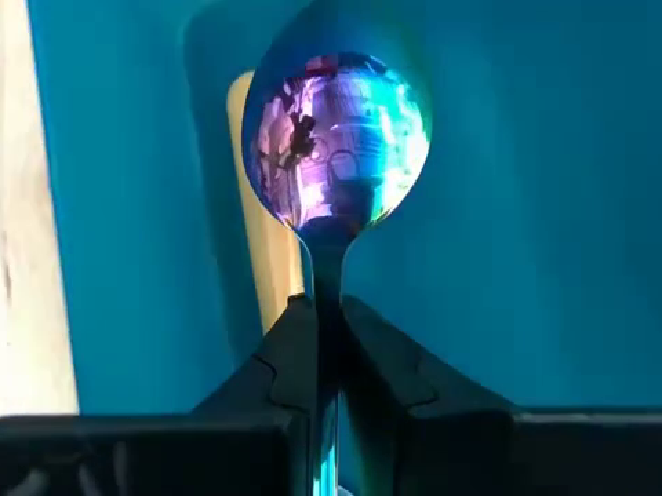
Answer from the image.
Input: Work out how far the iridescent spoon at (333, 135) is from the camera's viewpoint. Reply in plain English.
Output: The depth is 9.5 cm.
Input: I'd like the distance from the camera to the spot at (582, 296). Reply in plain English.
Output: The depth is 14.0 cm.
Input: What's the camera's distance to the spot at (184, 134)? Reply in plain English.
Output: Close to 15.5 cm.
